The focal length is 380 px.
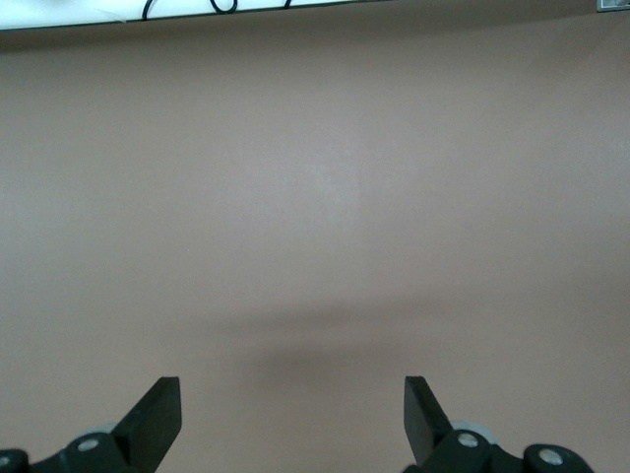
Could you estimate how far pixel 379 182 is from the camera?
58.4 cm

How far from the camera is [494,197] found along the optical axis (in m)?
0.58

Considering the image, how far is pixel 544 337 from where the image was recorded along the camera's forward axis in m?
0.58

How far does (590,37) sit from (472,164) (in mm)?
257

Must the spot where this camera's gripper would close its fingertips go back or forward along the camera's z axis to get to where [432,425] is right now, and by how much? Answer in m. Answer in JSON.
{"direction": "back", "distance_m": 0.050}

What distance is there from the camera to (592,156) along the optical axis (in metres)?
0.58

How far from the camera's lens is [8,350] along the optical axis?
59.9 cm

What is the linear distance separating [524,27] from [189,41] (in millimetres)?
511

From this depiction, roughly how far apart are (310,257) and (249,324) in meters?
0.14

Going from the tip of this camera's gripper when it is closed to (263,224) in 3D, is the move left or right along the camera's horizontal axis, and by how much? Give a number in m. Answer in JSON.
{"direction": "left", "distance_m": 0.074}

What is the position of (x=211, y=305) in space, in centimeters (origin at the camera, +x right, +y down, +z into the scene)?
(-16.7, 10.2, 59.4)

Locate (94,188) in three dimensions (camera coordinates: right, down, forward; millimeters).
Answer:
(-348, -81, 590)

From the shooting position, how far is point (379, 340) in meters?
0.58

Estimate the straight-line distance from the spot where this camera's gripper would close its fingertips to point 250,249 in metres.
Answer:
0.44

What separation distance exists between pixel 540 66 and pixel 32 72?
78.1cm

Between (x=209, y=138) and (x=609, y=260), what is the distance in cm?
64.3

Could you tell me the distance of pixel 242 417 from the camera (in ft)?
1.96

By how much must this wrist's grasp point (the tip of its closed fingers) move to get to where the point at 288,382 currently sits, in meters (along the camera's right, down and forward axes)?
(-0.035, 0.159, 0.429)

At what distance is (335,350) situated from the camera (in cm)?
59.2

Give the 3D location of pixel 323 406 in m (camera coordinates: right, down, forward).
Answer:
(0.008, 0.257, 0.591)

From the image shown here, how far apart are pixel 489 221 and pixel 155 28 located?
1.950 feet

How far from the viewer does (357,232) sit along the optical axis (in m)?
0.59
